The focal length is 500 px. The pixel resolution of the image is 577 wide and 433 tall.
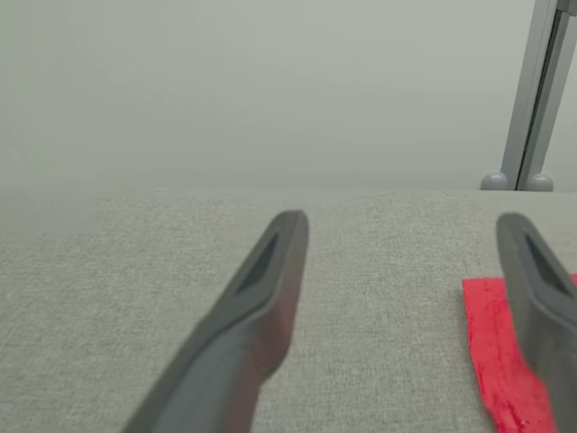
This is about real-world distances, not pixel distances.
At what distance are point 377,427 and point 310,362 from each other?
0.148 feet

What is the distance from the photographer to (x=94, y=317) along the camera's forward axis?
274 mm

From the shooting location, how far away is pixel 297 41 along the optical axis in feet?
2.016

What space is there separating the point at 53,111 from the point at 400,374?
62.3cm

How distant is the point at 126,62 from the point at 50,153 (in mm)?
173

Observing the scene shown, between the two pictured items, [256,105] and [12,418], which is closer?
[12,418]

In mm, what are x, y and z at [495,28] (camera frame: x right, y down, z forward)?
(253, -236, 569)

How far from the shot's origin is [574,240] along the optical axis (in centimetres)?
30.8

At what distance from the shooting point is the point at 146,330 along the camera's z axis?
262 mm

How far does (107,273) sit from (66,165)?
1.589 feet

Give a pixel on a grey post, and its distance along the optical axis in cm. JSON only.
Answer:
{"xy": [553, 46], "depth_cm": 58.1}

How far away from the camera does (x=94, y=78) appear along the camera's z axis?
2.203 ft

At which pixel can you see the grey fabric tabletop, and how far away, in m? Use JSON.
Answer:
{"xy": [23, 298], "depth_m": 0.294}

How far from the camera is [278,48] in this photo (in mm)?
622

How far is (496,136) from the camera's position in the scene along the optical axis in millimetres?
645

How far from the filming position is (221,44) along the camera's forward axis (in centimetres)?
62.8

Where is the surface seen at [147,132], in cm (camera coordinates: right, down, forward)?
(-17.9, -11.1, 70.2)

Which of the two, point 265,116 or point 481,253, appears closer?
point 481,253

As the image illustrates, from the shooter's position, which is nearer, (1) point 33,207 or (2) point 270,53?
(1) point 33,207
